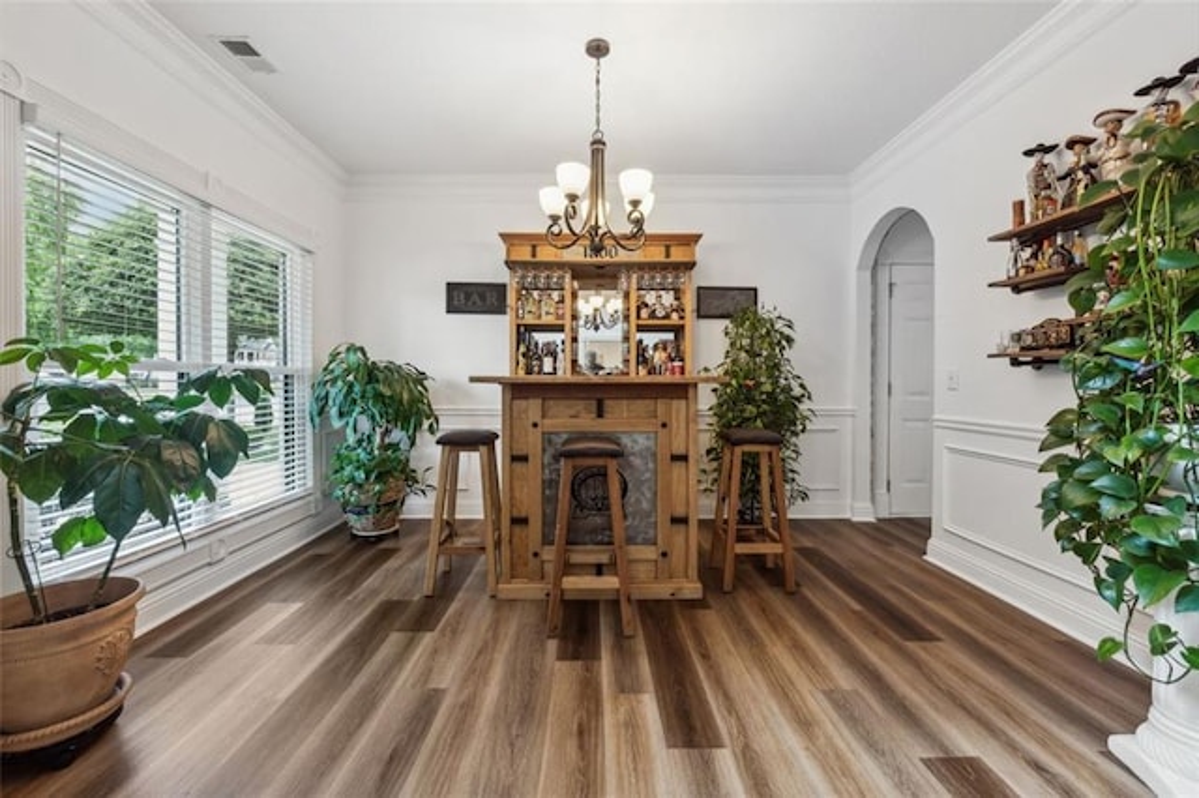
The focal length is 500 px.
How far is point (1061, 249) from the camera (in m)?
2.19
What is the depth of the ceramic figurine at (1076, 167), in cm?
210.7
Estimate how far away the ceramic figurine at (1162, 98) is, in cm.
179.0
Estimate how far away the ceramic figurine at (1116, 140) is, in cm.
194.9
